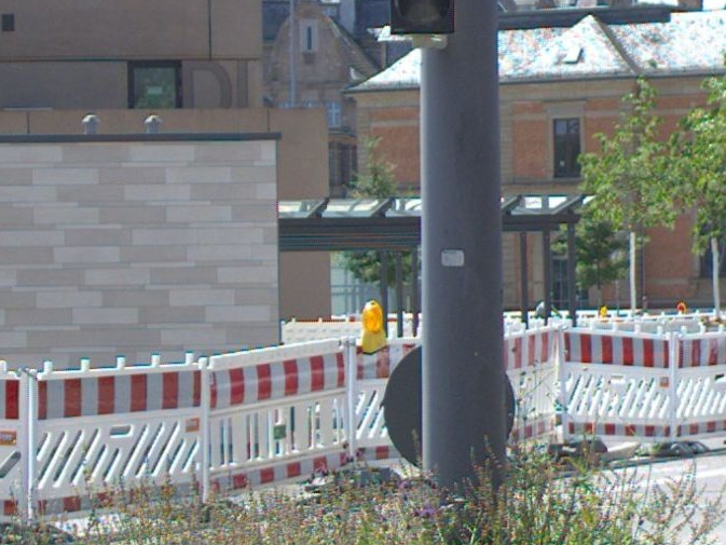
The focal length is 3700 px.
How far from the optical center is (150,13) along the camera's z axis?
7143 centimetres

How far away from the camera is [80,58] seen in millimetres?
71251

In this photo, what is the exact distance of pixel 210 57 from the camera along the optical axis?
71.9 metres

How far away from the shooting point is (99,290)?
33414 millimetres

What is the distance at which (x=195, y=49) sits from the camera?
71.5 meters

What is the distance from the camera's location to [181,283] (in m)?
33.5

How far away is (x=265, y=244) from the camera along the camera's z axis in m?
33.6

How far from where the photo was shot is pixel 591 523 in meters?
15.1

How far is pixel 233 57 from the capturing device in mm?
71637
